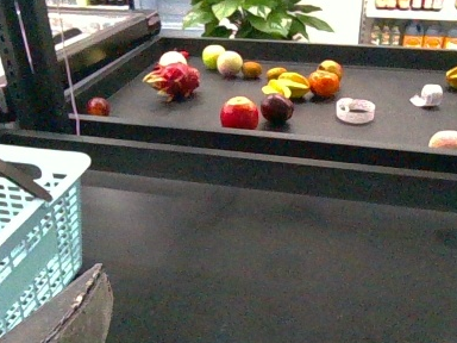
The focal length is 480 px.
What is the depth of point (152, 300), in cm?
68.4
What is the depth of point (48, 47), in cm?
99.1
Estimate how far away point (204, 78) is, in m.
1.470
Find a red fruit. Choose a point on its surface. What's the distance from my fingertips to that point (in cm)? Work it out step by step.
Where the fingertips would meet: pixel (291, 275), depth ~ 10.0 cm
Red fruit: pixel (175, 80), depth ~ 130.8 cm
Forward = object depth - fingertip depth = 130.8 - 10.0 = 120.8 cm
Right of the fingertips ~ -22.4 cm
Down from the fingertips ~ -26.7 cm
Straight-line distance = sqrt(forward**2 + right**2 + down**2) = sqrt(120.8**2 + (-22.4)**2 + (-26.7)**2) = 125.7 cm
